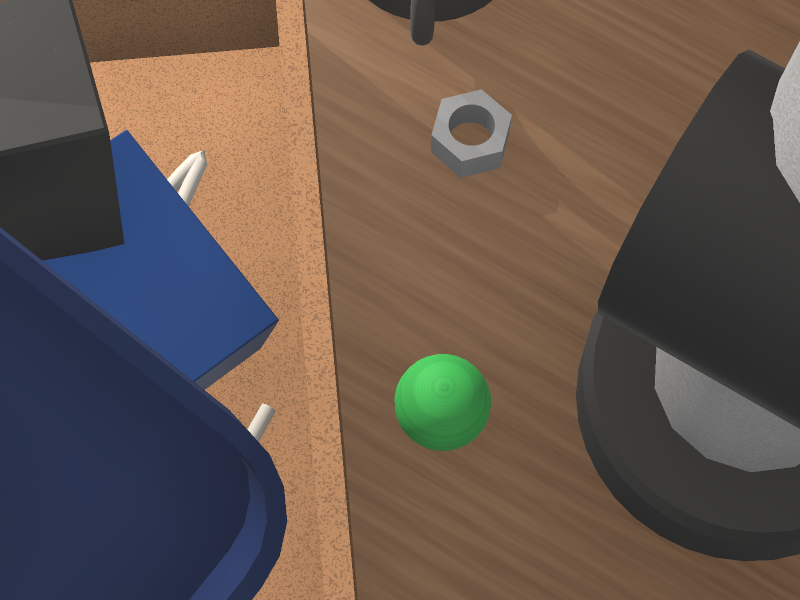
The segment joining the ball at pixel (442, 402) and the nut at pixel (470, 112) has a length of 150 mm.
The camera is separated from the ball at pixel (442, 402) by 686 mm.
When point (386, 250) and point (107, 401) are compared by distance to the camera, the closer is point (107, 401).
